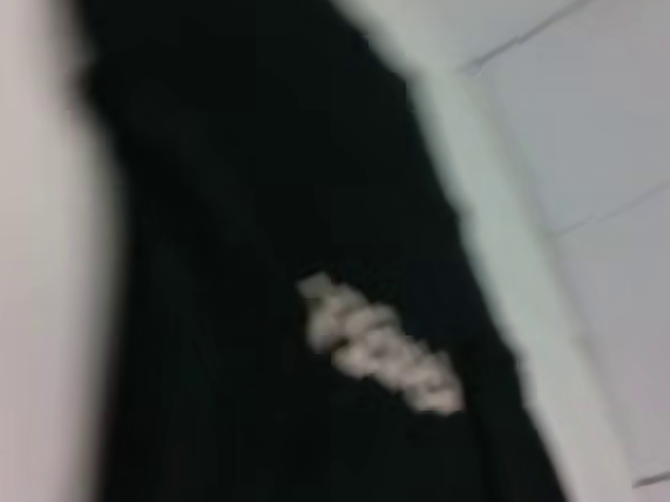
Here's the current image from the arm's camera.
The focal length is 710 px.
* **farther from lens, the surface at 38,33 or the surface at 587,199:** the surface at 587,199
* **the surface at 579,167 observed depth:** 110.5 cm
* **depth of the surface at 457,32:** 120.9 cm
* **the surface at 617,51 camera range:** 113.1 cm
* **est. distance the surface at 617,51 to the surface at 579,167:** 19.8 cm
* **the surface at 549,168 camera depth:** 113.2 cm
* **distance from camera to the surface at 570,310:** 104.3 cm
* **point-to-point distance the surface at 457,32–the surface at 570,310:** 50.2 cm
